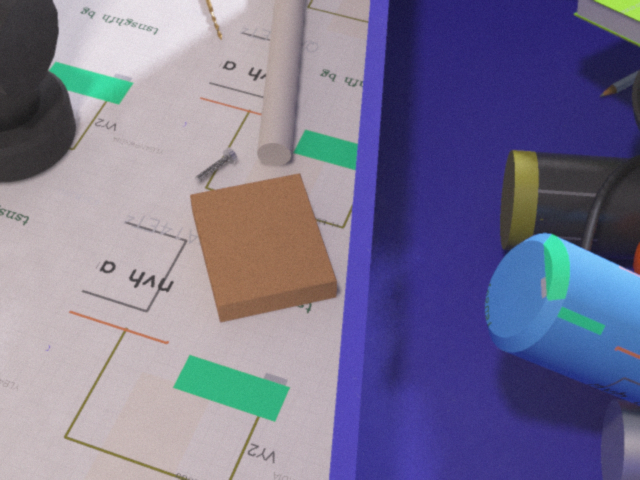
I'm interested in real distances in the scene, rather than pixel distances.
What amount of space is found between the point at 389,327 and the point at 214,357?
115 mm

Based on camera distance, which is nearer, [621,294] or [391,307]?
[621,294]

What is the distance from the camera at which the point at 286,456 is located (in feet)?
2.104

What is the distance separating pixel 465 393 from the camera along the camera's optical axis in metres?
0.666

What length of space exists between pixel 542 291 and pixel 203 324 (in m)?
0.256

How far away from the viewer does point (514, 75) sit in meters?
0.842

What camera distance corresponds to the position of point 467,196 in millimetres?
764

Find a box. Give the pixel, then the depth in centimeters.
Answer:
(262,247), 71.2 centimeters

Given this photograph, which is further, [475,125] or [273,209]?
[475,125]

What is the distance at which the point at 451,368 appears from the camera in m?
0.677

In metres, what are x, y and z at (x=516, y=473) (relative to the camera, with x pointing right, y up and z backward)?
(0.117, -0.139, -0.633)

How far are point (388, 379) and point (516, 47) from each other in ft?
1.084

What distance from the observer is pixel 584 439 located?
2.123 feet

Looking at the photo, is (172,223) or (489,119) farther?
(489,119)

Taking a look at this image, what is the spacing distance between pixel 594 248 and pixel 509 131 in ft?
0.467

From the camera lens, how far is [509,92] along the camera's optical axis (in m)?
0.830

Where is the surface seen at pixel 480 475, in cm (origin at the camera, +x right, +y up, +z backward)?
(9.5, -14.0, -63.2)

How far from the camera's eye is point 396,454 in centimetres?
64.0
